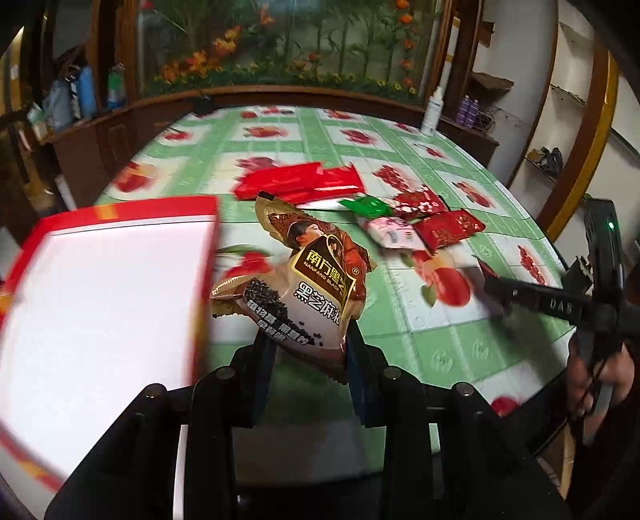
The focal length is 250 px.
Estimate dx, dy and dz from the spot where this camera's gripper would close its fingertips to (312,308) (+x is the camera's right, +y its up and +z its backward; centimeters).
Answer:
(0.2, 1.7, 3.3)

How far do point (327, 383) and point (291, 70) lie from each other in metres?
1.472

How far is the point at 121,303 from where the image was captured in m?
0.155

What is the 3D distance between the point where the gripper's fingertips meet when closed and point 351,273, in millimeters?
38

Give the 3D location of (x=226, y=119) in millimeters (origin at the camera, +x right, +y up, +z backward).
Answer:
(-208, 365, -528)

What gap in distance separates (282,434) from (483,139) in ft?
6.111

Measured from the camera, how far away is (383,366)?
3.21 inches

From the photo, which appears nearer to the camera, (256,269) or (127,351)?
(127,351)

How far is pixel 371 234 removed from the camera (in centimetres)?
24.3

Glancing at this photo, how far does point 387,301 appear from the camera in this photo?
0.673ft

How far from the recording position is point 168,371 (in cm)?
13.0

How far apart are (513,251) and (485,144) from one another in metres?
1.534

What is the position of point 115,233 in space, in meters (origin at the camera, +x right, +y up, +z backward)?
(-0.206, 0.031, -0.204)

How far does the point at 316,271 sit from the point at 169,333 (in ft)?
0.393

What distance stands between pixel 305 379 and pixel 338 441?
4.9 cm

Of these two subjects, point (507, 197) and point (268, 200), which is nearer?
point (268, 200)

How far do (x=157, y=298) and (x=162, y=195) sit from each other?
0.184m

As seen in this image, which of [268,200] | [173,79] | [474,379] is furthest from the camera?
[173,79]

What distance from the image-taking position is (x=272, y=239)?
24.2 cm

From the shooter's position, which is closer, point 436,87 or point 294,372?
point 294,372

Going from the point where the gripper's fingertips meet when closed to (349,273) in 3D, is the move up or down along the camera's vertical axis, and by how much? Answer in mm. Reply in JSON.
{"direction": "up", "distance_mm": 30}

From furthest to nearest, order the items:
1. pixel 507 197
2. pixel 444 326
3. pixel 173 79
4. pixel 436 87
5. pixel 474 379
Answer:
pixel 436 87, pixel 173 79, pixel 507 197, pixel 444 326, pixel 474 379

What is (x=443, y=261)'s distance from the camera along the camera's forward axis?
0.249 meters

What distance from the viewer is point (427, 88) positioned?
45.13 inches

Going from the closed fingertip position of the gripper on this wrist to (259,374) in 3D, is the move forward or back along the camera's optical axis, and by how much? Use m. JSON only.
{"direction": "back", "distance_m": 0.050}

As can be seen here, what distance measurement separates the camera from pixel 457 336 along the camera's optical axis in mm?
185

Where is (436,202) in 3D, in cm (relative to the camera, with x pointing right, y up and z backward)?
(17.1, 8.0, -29.0)
